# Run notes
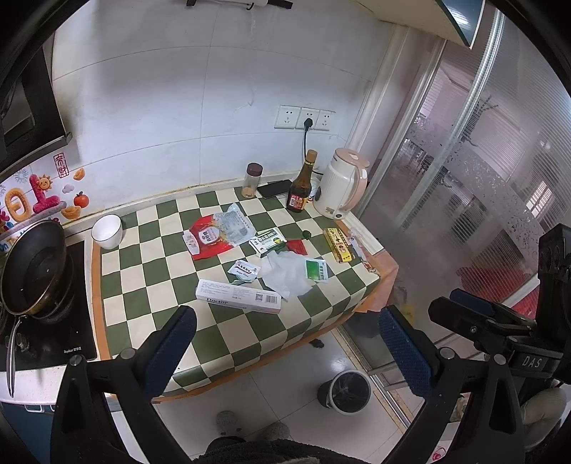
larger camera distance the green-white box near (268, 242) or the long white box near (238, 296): the green-white box
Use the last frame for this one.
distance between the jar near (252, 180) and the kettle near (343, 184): 0.309 meters
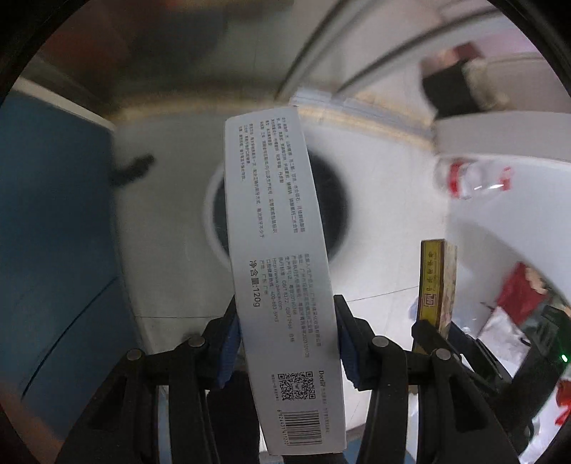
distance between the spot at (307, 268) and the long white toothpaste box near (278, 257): 0.014 meters
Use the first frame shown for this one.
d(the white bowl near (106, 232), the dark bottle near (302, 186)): 0.662 meters
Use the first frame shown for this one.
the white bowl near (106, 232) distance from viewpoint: 0.510 meters
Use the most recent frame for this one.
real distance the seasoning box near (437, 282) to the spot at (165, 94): 0.686 meters
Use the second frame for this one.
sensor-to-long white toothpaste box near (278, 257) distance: 0.101 meters
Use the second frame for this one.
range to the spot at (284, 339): 0.095 meters
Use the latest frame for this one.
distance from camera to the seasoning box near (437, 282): 0.167 meters
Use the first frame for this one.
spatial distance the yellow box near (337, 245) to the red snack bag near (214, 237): 0.393 meters
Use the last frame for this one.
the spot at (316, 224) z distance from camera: 0.103 meters
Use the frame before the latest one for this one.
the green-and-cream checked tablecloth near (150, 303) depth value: 0.453 meters
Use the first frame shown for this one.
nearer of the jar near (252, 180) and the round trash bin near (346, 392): the jar
